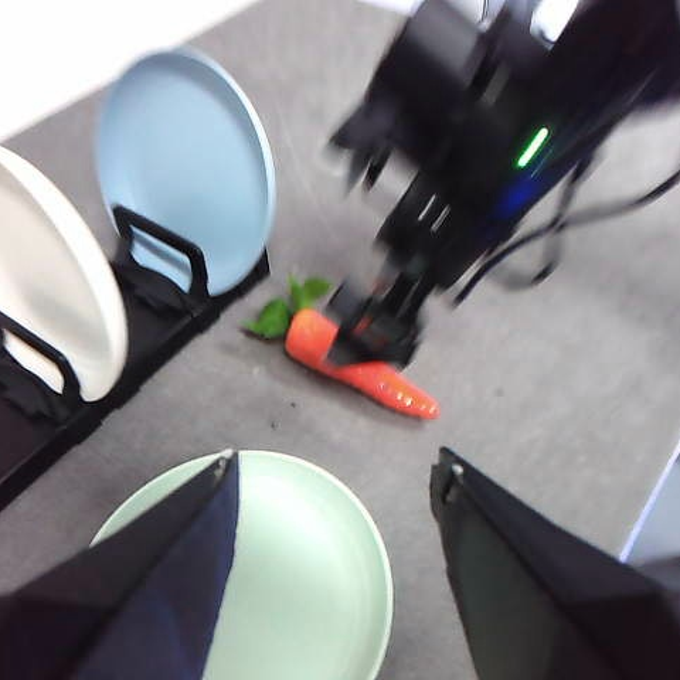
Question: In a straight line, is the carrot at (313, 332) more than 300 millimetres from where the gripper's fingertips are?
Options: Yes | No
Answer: Yes

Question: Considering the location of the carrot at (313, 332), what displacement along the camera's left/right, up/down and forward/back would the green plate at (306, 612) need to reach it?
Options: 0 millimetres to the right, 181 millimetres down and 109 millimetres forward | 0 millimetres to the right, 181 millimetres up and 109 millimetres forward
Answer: 0 millimetres to the right, 181 millimetres up and 109 millimetres forward

